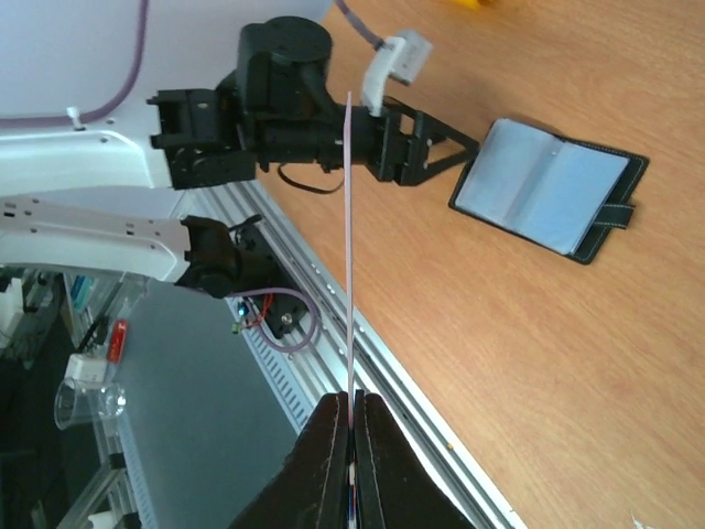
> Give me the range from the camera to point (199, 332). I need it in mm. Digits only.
717
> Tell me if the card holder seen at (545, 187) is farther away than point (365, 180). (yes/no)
no
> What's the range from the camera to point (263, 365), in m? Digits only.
0.606
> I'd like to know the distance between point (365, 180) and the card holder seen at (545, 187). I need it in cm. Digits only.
22.9
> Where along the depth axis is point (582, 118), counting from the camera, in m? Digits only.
0.406
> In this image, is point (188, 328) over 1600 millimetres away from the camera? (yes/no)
no
